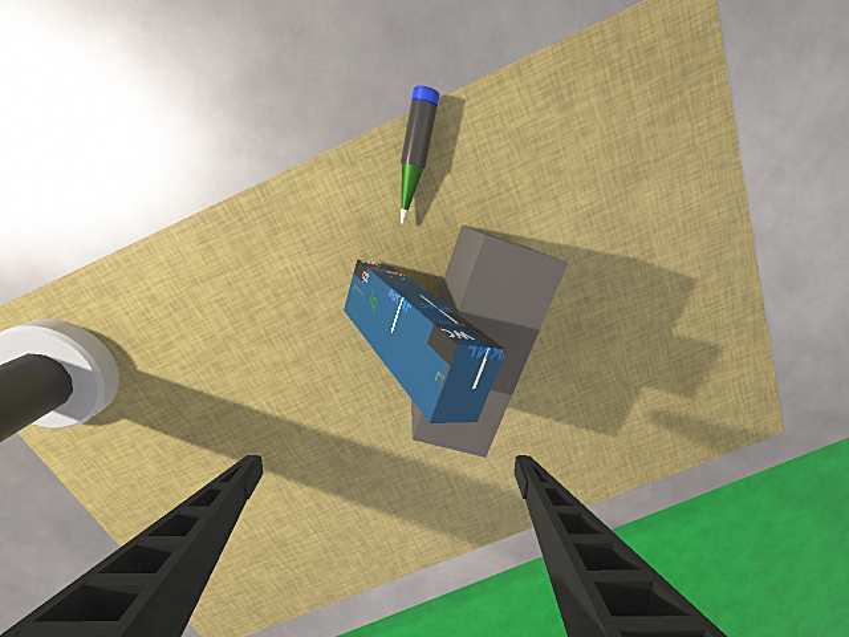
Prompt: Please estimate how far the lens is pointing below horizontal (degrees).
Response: 72

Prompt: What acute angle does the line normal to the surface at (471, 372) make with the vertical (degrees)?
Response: 25

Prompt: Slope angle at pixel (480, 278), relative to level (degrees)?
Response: 0

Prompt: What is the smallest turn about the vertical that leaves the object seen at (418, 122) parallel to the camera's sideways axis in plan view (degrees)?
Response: 78

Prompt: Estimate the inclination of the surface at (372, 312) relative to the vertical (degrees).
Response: 25

